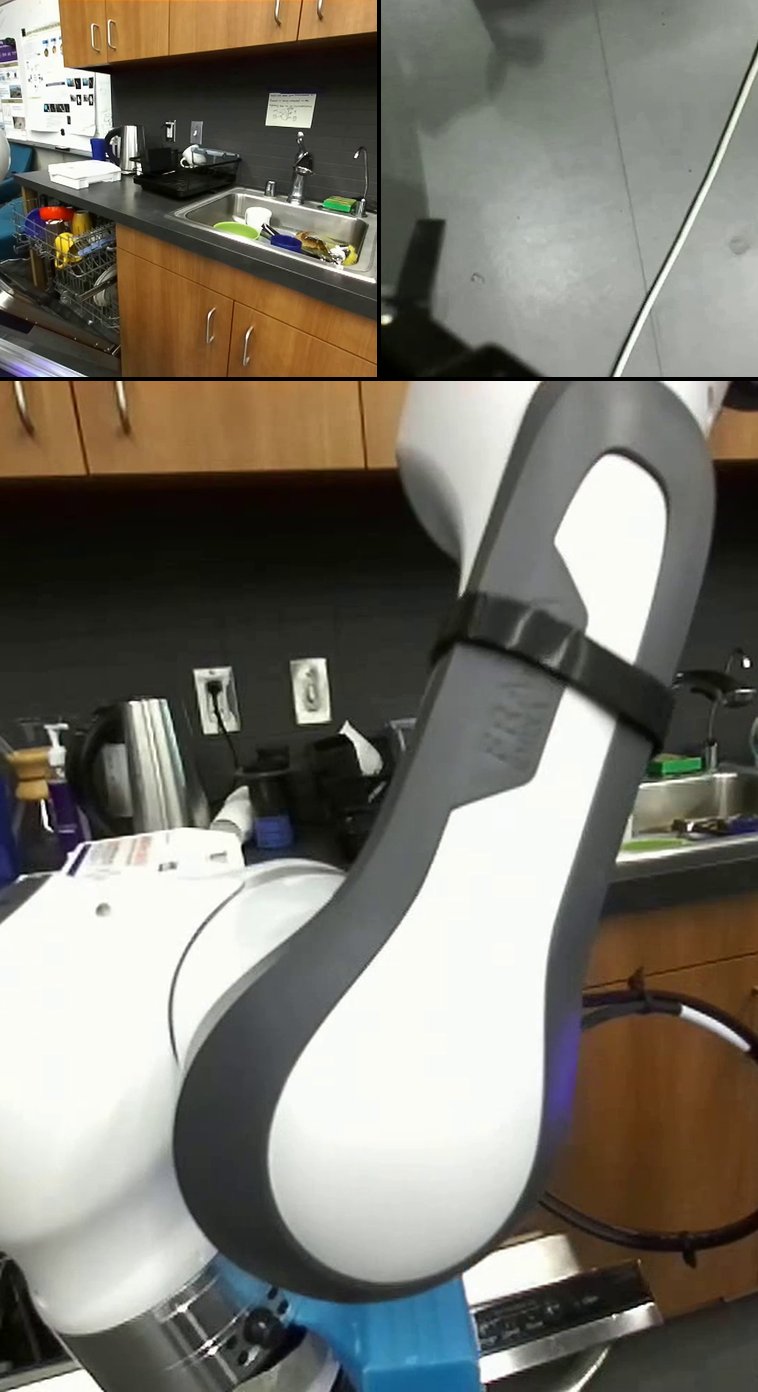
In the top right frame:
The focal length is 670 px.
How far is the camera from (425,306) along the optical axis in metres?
0.119

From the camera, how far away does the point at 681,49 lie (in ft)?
3.078

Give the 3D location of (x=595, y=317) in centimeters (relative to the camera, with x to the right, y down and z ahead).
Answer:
(3.5, 17.8, 94.2)

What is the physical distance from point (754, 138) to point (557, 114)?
27.5 centimetres

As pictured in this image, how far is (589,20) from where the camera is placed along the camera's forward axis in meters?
0.925

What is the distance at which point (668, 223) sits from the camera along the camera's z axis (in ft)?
3.101

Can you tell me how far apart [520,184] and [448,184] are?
10.0 cm

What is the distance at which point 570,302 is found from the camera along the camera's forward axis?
0.938m

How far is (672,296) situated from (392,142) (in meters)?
0.442

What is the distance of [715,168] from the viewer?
37.29 inches

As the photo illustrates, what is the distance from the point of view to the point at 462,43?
2.976ft

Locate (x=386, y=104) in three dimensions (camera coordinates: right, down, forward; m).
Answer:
(-0.252, -0.115, 0.900)

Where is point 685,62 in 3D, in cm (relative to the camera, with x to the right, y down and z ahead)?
(15.8, -17.4, 93.9)

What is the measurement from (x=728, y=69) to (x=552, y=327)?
431mm

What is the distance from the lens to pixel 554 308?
0.936 metres

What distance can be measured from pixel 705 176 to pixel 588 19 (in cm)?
27.0

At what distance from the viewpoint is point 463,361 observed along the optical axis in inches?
3.70
